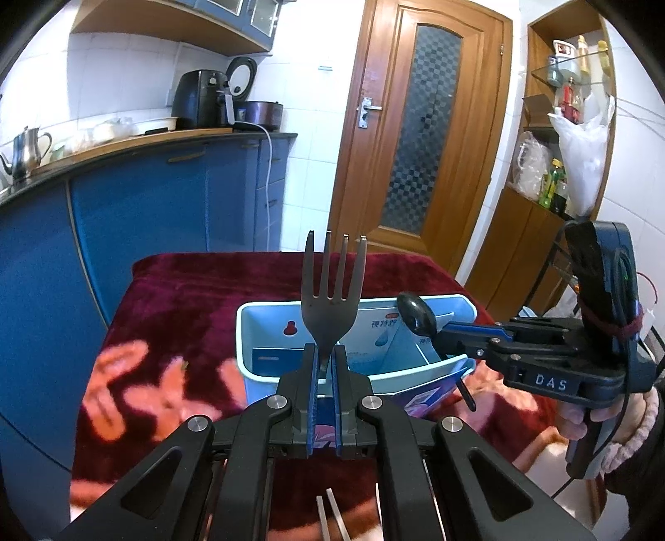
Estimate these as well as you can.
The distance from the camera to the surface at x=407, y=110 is 1077 mm.
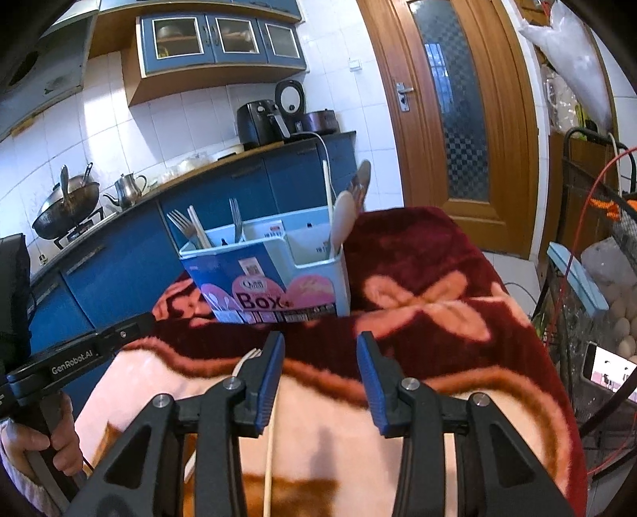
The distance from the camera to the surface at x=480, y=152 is 991 mm.
